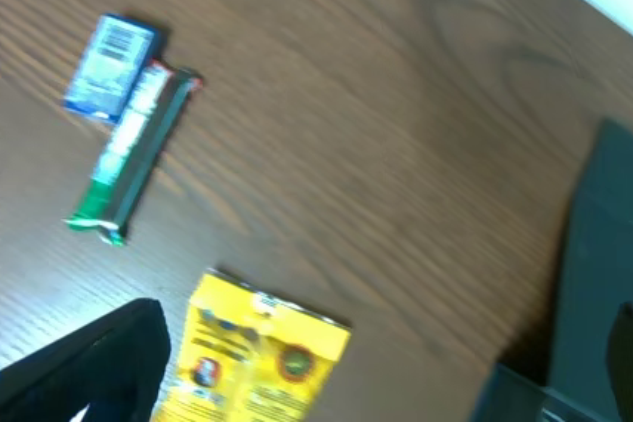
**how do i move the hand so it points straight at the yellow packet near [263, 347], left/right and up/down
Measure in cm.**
8.6cm left, then 20.1cm down.

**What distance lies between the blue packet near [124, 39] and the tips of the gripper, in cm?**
34.1cm.

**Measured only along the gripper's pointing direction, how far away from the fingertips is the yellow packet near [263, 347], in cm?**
17.6cm.

